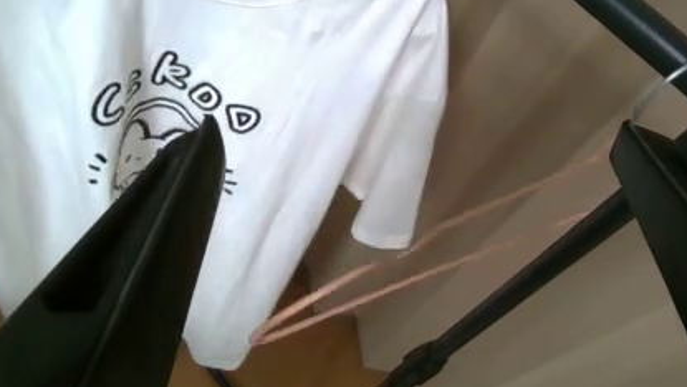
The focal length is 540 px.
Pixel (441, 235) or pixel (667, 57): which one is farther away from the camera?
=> pixel (441, 235)
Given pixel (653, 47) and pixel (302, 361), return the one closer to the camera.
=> pixel (653, 47)
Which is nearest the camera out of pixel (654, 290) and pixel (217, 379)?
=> pixel (654, 290)
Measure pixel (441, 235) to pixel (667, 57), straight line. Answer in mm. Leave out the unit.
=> 896
